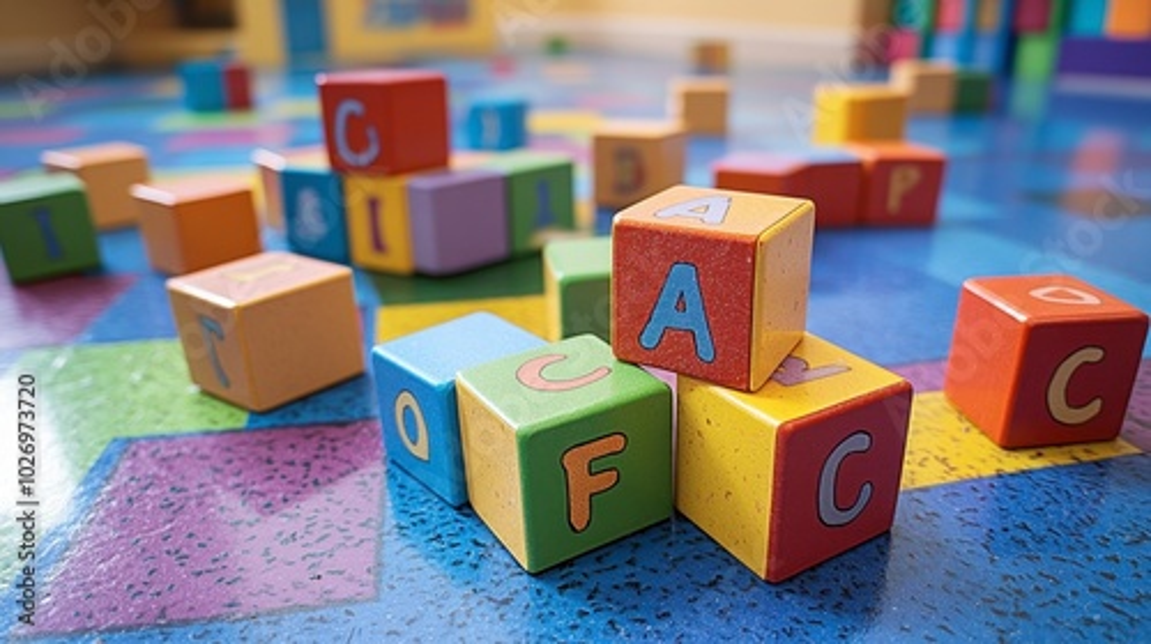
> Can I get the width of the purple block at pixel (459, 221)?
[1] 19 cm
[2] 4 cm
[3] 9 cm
[2] 4 cm
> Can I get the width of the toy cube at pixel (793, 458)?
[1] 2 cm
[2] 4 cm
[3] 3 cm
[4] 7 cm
[2] 4 cm
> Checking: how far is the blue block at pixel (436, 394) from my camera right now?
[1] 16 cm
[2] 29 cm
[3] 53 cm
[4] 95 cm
[2] 29 cm
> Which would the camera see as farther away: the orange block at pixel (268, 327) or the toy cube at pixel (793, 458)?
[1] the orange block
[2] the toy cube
[1] the orange block
